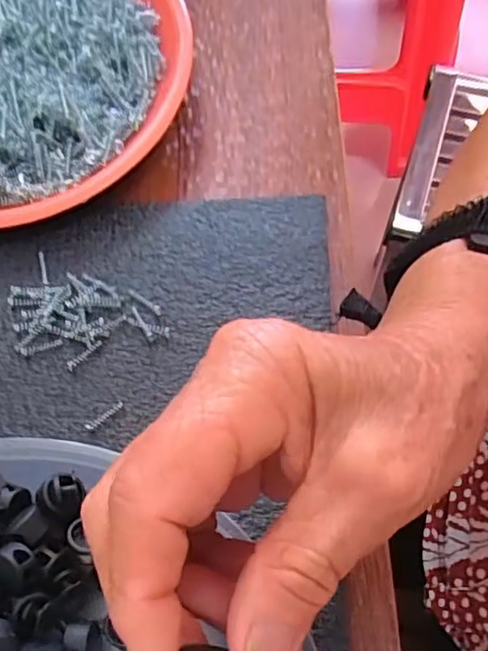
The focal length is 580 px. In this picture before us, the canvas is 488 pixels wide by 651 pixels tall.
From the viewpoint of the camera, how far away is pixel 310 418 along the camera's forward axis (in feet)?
0.44

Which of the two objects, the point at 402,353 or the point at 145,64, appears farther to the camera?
the point at 145,64

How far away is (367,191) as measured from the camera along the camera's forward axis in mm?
1044

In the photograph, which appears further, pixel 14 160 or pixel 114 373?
pixel 14 160

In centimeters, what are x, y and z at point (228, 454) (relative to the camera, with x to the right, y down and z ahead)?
(-0.3, 2.9, 12.5)

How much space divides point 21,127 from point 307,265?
6.13 inches

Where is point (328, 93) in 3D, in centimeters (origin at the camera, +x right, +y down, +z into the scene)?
(4.7, -11.5, 37.4)

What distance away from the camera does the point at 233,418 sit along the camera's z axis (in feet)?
0.41

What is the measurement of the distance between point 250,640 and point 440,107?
642 millimetres

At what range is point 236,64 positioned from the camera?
0.38m

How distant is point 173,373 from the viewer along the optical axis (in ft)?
0.91

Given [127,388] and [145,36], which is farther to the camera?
[145,36]

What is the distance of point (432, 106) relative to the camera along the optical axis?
674 millimetres

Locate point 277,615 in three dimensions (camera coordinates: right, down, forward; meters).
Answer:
(0.008, 0.069, 0.126)

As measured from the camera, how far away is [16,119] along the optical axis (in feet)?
1.08

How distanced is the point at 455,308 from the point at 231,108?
0.732 feet

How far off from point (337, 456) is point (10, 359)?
199 millimetres

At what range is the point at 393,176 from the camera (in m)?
1.02

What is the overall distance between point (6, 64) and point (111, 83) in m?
0.05

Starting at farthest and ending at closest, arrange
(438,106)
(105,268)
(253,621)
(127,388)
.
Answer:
1. (438,106)
2. (105,268)
3. (127,388)
4. (253,621)

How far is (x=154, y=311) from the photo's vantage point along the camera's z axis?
29.3cm

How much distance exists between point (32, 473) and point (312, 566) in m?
0.14

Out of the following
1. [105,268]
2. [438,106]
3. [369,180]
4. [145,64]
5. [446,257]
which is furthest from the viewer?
[369,180]
